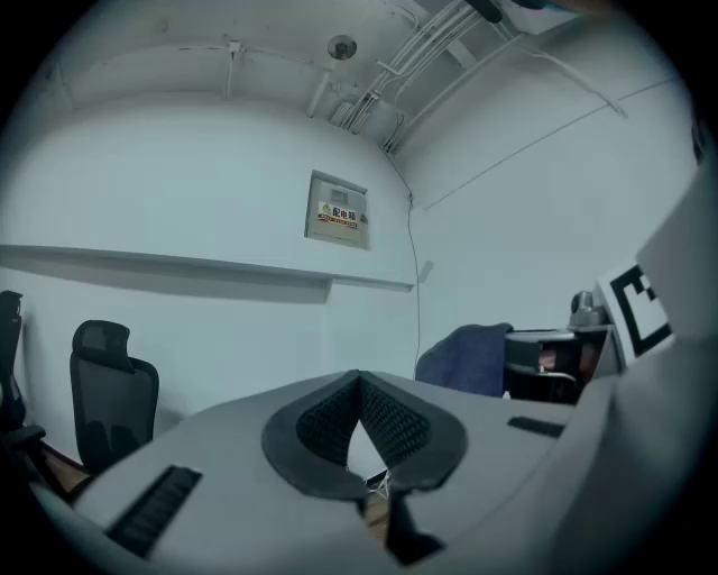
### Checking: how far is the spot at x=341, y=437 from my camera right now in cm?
8.2 cm

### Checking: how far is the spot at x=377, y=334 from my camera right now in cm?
108.4 cm

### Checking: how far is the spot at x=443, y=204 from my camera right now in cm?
116.4 cm

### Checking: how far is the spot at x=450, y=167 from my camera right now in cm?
110.3 cm

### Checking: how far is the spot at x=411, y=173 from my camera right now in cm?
143.3 cm

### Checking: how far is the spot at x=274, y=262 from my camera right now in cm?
79.2 cm

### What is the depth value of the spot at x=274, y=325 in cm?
88.2 cm

